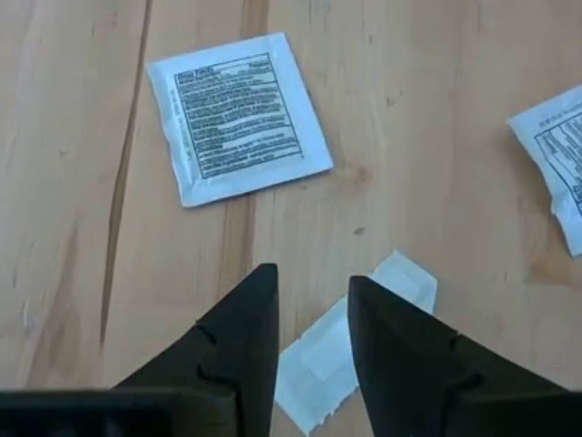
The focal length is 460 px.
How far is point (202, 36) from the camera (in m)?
0.167
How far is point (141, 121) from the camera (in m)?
0.158
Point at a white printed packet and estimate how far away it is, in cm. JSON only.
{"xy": [245, 138], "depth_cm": 15.6}
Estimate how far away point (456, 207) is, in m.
0.151
